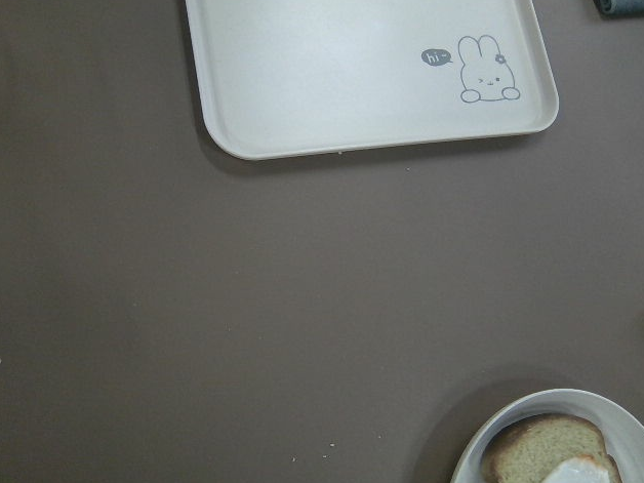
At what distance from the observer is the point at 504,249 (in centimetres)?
39.1

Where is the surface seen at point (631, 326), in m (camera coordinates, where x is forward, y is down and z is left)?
(0.409, 0.073, -0.266)

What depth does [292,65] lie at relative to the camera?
14.72 inches

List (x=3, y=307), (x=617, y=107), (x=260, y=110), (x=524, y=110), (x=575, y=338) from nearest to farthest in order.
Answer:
(x=3, y=307), (x=260, y=110), (x=575, y=338), (x=524, y=110), (x=617, y=107)

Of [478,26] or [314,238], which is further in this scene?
[478,26]

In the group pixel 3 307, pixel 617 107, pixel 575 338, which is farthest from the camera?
pixel 617 107

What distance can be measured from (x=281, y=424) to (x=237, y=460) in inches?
1.42

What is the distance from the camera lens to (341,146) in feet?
1.207

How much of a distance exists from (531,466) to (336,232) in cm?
21.5

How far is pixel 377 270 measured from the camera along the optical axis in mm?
361

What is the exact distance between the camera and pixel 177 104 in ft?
1.134

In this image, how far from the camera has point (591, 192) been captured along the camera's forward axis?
425 millimetres

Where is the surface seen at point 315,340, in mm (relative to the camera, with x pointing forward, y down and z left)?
(338, 71, 5)

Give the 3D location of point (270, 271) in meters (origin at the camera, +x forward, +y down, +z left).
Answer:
(0.340, 0.021, 0.037)

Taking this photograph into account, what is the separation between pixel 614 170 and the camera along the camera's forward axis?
1.433ft

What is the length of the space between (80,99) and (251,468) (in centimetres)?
27.5

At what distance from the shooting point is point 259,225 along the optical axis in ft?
1.129

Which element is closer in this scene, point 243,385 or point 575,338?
point 243,385

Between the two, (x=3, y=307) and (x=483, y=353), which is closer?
(x=3, y=307)

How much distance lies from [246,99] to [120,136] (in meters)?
0.094

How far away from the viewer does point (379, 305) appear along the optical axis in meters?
0.355

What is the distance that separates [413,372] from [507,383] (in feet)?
0.258
